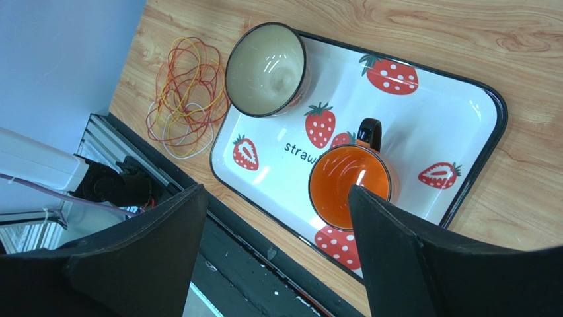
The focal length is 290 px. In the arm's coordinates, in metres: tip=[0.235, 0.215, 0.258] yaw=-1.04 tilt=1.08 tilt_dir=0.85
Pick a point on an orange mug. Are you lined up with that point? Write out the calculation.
Orange mug: at (351, 164)
Going straight down, the gripper lands at: (376, 189)
Gap right in the image ≈ -0.022 m
Gap up in the image ≈ 0.029 m
Image right, in the arm's axes = (cos(yaw), sin(yaw)) = (cos(-1.04), sin(-1.04)) = (0.506, -0.862)
Image up, in the arm's axes = (-sin(yaw), cos(yaw)) = (0.862, 0.506)
Move = gap right × image right + gap up × image up = -0.022 × (0.506, -0.862) + 0.029 × (0.862, 0.506) = (0.014, 0.034) m
New position = tip + move = (0.235, 0.215) + (0.014, 0.034) = (0.249, 0.249) m
Distance to move = √(0.014² + 0.034²) = 0.037 m
Lined up (within 0.02 m)? 0.037 ≥ 0.02, so no
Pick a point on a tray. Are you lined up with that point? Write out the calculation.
Tray: at (441, 112)
Going straight down, the gripper lands at: (376, 189)
Gap right in the image ≈ 0.079 m
Gap up in the image ≈ 0.088 m
Image right, in the arm's axes = (cos(yaw), sin(yaw)) = (cos(-1.04), sin(-1.04)) = (0.506, -0.862)
Image up, in the arm's axes = (-sin(yaw), cos(yaw)) = (0.862, 0.506)
Move = gap right × image right + gap up × image up = 0.079 × (0.506, -0.862) + 0.088 × (0.862, 0.506) = (0.116, -0.024) m
New position = tip + move = (0.235, 0.215) + (0.116, -0.024) = (0.351, 0.191) m
Distance to move = √(0.116² + (-0.024)²) = 0.118 m
Lined up (within 0.02 m)? 0.118 ≥ 0.02, so no
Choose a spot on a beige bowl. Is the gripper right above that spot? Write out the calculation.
Beige bowl: at (268, 72)
Going straight down, the gripper lands at: (376, 189)
Gap right in the image ≈ -0.147 m
Gap up in the image ≈ 0.178 m
Image right, in the arm's axes = (cos(yaw), sin(yaw)) = (cos(-1.04), sin(-1.04)) = (0.506, -0.862)
Image up, in the arm's axes = (-sin(yaw), cos(yaw)) = (0.862, 0.506)
Move = gap right × image right + gap up × image up = -0.147 × (0.506, -0.862) + 0.178 × (0.862, 0.506) = (0.079, 0.217) m
New position = tip + move = (0.235, 0.215) + (0.079, 0.217) = (0.314, 0.432) m
Distance to move = √(0.079² + 0.217²) = 0.231 m
Lined up (within 0.02 m)? 0.231 ≥ 0.02, so no
